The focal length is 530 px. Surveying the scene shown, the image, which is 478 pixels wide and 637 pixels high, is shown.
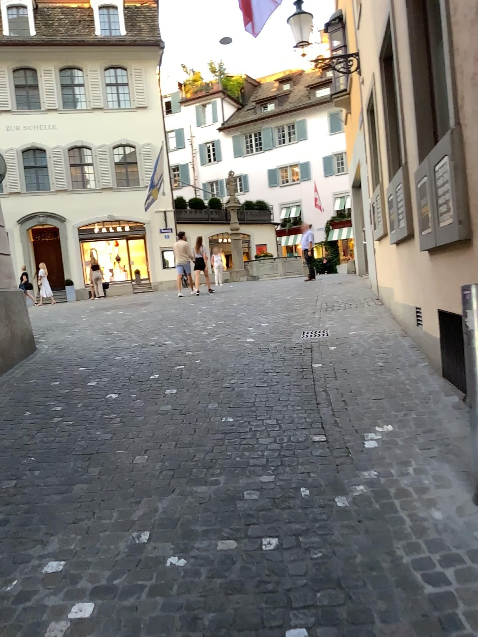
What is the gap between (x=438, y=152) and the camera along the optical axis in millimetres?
3682

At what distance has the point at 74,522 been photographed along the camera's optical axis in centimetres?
276

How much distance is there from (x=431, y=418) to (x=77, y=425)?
106 inches

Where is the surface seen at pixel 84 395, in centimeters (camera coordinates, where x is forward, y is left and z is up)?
(495, 144, -79)

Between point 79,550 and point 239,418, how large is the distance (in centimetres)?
178

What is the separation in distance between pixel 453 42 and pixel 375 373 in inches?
110

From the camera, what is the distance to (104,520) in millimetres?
2758

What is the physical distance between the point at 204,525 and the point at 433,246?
2.73 m

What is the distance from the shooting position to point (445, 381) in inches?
178

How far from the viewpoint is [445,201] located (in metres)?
3.66

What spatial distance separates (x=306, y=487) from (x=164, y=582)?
1013 mm

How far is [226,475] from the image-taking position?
125 inches

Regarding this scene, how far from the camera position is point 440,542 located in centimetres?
233

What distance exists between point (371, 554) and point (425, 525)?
0.35m

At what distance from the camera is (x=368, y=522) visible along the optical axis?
100 inches

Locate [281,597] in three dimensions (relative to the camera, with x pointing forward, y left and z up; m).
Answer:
(2.07, -0.17, -1.12)

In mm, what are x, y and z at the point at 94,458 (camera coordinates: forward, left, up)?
(3566, 967, -988)

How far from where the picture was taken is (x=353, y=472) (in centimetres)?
306
